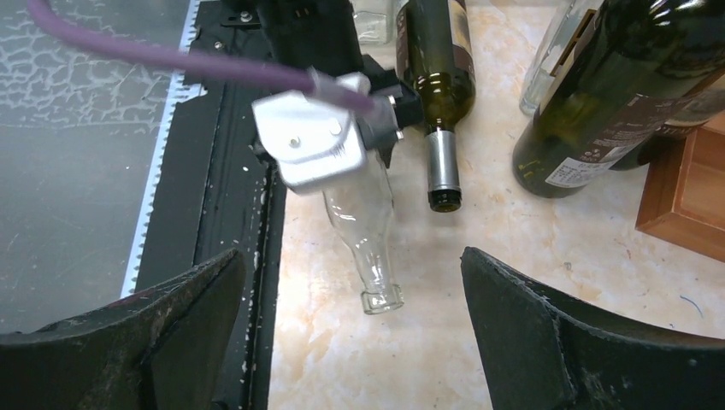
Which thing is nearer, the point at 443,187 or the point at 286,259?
the point at 443,187

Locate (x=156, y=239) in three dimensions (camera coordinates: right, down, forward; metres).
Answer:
(-0.203, 0.032, 0.361)

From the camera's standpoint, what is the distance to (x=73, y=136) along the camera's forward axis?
41.0 cm

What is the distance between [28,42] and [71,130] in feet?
0.53

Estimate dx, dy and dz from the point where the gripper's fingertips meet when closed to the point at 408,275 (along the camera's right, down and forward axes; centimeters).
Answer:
(4.5, 4.1, 18.9)

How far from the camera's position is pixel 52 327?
76 mm

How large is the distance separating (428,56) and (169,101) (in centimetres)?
29.3

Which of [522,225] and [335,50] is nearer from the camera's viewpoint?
[335,50]

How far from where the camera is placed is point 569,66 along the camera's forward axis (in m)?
0.24

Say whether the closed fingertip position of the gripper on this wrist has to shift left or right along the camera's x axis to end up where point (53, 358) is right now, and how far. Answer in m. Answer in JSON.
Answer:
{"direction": "left", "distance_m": 0.044}

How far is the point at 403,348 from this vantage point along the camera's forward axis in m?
0.32

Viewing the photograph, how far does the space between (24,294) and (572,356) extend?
0.46 metres

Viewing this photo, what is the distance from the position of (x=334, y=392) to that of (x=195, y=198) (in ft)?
0.75

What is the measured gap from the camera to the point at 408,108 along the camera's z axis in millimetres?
217

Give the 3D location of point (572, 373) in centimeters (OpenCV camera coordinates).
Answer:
(4.2, 3.3, 7.3)

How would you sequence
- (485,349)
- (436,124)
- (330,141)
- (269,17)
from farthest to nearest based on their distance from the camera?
(436,124)
(269,17)
(330,141)
(485,349)

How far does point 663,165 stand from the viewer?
33.2cm

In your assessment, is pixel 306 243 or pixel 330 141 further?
pixel 306 243

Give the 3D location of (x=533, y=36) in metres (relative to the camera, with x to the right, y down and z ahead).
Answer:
(0.196, -0.198, 0.422)

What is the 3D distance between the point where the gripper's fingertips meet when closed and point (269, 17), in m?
0.15

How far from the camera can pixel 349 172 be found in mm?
167

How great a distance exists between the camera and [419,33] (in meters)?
0.35

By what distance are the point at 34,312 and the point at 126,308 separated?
367 millimetres

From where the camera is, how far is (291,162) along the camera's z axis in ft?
0.55

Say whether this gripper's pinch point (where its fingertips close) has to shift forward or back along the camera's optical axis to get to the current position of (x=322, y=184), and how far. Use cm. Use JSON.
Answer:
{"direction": "forward", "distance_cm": 2.3}

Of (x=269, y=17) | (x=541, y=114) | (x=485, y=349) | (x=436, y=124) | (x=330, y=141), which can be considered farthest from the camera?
(x=436, y=124)

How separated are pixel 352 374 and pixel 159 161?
0.964 ft
